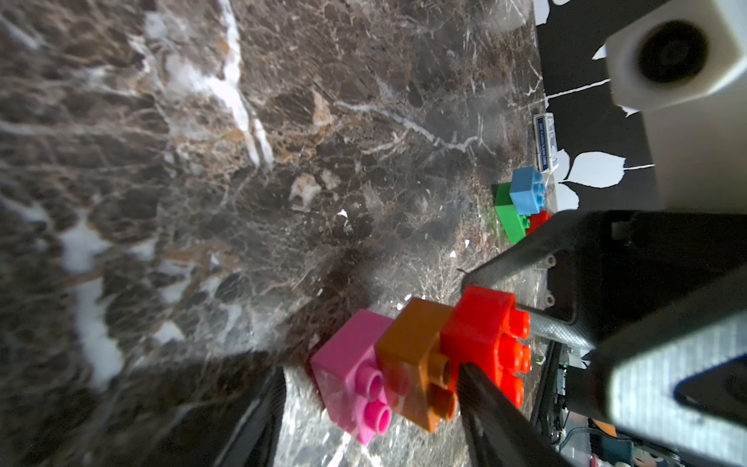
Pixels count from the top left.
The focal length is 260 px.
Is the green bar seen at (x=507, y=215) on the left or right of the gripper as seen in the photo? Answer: Right
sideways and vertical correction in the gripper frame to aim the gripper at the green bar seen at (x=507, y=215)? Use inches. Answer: Right 6.0 in / down 1.2 in
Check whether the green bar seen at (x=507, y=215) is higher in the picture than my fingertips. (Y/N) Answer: Y
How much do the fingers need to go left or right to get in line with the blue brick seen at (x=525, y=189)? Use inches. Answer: Right 6.0 in
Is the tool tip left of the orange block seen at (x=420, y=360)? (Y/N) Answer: Y
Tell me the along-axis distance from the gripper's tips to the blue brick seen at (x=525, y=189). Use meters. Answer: 0.177 m
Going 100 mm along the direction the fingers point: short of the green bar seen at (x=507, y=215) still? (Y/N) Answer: Y
